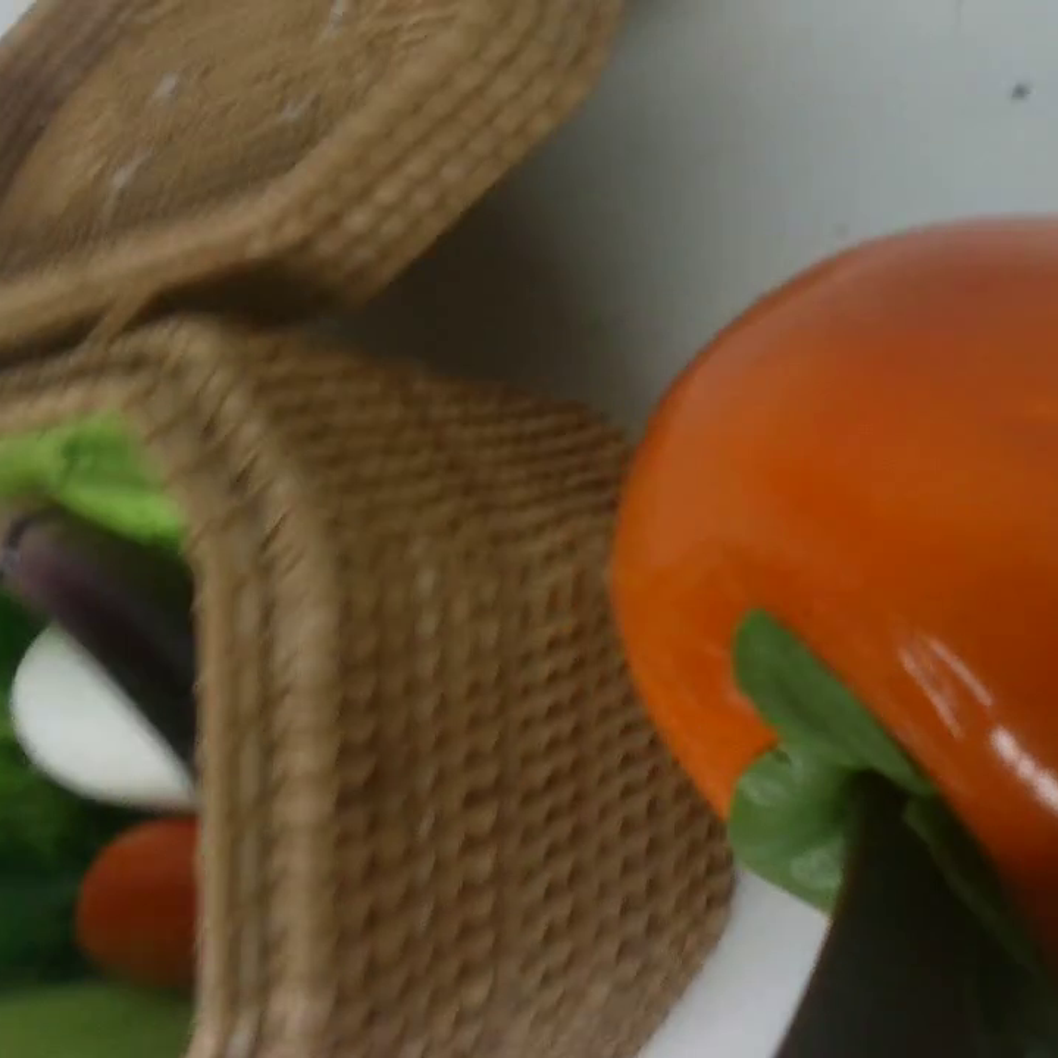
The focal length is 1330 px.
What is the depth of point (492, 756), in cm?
24.3
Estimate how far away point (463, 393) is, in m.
0.29
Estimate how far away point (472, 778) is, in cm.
23.9
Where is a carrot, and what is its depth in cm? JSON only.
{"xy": [135, 897], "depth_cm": 33.1}
